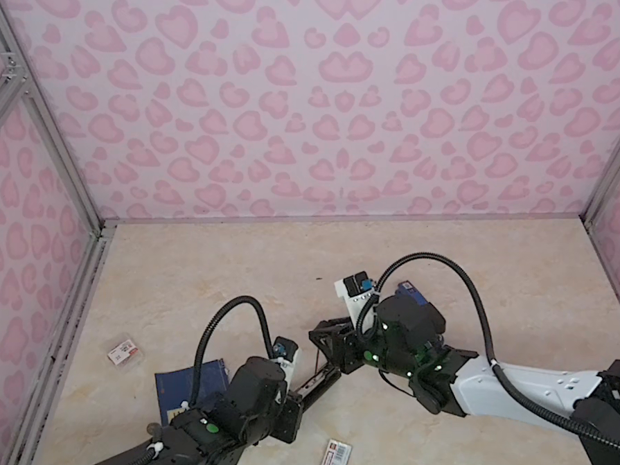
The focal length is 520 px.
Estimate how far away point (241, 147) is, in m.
1.109
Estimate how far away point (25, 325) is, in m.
0.991
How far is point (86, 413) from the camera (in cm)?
93.3
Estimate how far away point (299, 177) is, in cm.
116.9
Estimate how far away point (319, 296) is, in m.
1.088
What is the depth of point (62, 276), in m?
1.130
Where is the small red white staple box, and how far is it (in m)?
(125, 351), 0.972 m
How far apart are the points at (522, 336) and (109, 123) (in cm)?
94.0
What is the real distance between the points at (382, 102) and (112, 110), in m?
0.539
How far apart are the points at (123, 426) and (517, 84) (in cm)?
97.6
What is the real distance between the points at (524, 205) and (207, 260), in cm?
76.0
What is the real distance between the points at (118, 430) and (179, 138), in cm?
58.7
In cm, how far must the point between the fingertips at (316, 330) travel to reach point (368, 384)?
17.8
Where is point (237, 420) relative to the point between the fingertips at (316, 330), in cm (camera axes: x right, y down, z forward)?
-10.0, 8.6, -21.7
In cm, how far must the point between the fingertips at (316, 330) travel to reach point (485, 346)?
29.9
